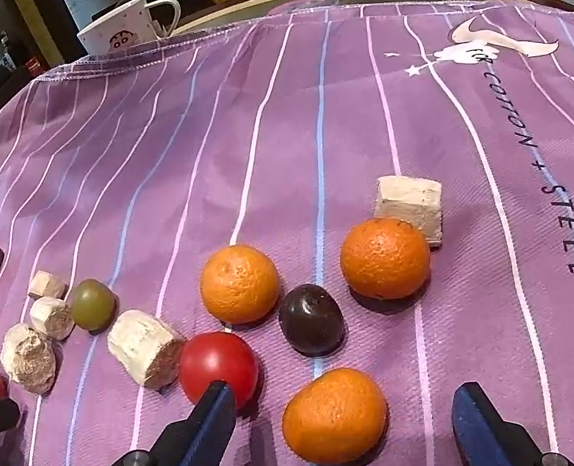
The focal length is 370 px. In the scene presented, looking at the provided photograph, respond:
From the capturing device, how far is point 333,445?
0.095 metres

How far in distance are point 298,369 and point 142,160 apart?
214 millimetres

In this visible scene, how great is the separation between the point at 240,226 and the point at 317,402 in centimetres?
11.4

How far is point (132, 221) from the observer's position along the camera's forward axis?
226mm

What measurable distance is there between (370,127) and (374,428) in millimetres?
178

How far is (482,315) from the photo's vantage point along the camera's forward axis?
12.9cm

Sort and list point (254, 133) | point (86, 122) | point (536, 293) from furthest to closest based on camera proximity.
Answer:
point (86, 122) → point (254, 133) → point (536, 293)

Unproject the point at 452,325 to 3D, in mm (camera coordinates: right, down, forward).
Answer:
(64, 35, 130)

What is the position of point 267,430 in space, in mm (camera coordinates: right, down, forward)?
(-9, 74, 128)

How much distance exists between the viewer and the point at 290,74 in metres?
0.304

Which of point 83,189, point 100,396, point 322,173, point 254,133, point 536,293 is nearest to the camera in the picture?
point 536,293

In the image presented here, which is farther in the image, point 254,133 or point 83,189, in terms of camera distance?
point 83,189

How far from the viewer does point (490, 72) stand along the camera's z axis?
22.5 centimetres

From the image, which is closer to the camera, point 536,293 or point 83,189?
point 536,293

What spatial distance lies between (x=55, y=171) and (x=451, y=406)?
15.28 inches

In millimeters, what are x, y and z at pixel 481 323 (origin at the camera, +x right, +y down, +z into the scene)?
(75, 34, 127)

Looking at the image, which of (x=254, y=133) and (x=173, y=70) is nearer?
(x=254, y=133)

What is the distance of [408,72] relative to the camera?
253mm

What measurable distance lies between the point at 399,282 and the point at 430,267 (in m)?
0.016

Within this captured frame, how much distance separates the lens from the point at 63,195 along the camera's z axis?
0.292 metres

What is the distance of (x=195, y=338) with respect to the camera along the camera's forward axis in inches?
5.32

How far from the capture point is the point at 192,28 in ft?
1.842
